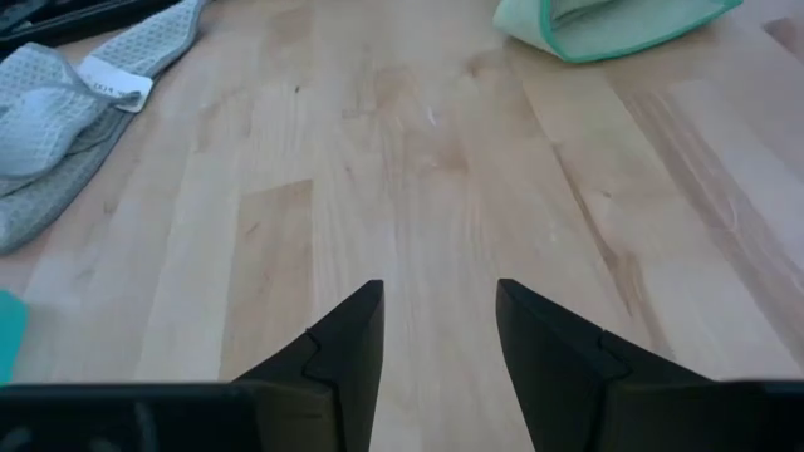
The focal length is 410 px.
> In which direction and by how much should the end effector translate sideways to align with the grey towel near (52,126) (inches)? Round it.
Probably 11 inches to the left.
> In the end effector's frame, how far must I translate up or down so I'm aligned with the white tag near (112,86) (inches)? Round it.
The gripper should go 2 inches up.
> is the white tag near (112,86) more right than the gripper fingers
No.
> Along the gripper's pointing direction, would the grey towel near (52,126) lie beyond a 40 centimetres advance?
No.
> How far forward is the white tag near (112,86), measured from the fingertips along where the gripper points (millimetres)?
255 millimetres or so.
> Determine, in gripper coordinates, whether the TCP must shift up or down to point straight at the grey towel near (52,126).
Go up.
